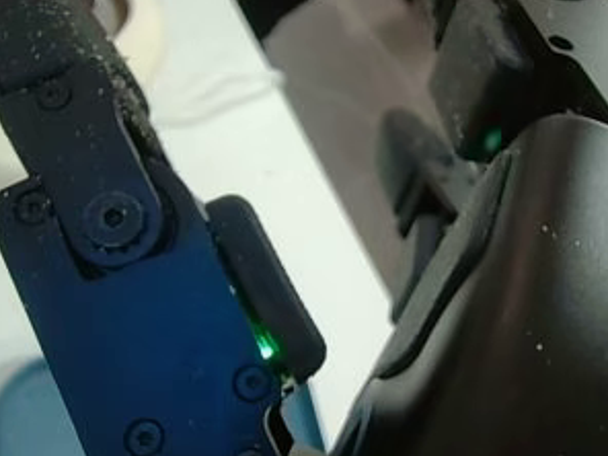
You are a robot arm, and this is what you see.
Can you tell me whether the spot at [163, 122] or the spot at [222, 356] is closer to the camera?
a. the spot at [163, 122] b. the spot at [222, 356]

b

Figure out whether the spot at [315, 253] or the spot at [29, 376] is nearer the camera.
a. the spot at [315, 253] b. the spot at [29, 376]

b

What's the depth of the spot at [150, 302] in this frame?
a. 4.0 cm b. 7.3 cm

b

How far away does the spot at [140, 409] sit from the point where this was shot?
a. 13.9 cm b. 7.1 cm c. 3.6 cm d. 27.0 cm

b

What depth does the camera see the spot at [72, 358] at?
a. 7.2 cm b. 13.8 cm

a

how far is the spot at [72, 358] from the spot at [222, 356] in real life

1.7 cm

